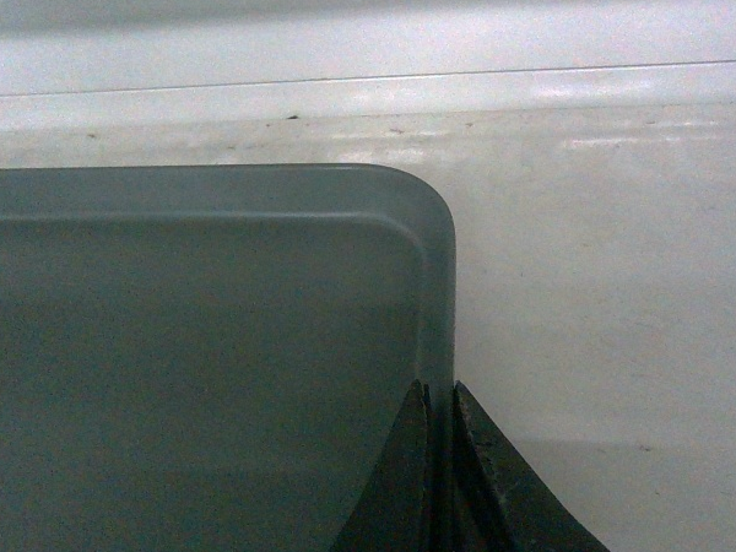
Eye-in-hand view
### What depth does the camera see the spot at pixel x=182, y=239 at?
Approximately 17.0 cm

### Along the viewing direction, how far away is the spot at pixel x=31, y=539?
Approximately 10.4 cm

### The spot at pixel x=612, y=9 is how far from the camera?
Approximately 22.1 cm

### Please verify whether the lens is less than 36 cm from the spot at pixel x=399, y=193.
Yes

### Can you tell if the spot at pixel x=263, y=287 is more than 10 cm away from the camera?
Yes

